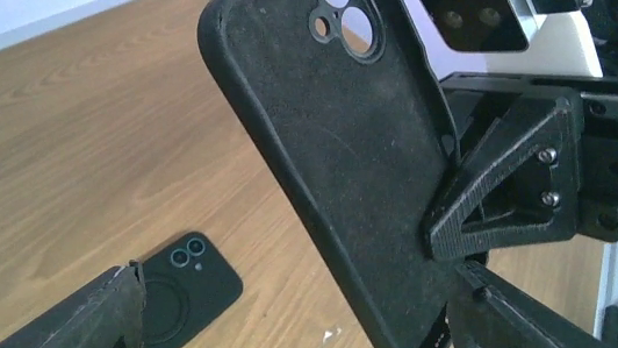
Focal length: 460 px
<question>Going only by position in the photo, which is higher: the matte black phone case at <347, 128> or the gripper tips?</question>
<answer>the matte black phone case at <347, 128></answer>
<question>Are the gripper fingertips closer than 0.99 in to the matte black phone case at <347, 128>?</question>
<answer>no</answer>
